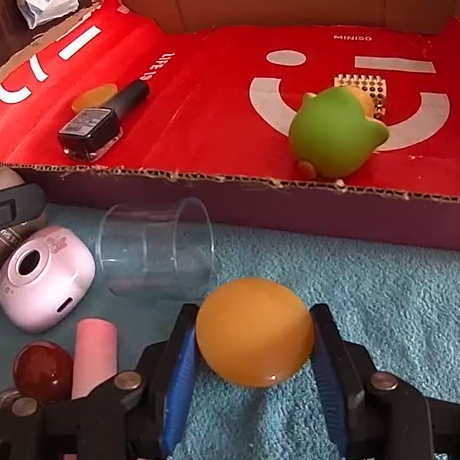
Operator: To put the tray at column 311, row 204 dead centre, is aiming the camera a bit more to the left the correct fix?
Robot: no
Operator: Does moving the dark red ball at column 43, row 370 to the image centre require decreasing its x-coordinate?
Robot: no
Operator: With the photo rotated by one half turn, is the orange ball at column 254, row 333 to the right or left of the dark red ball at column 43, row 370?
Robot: left
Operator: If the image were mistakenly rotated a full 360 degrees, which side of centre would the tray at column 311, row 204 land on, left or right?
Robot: right
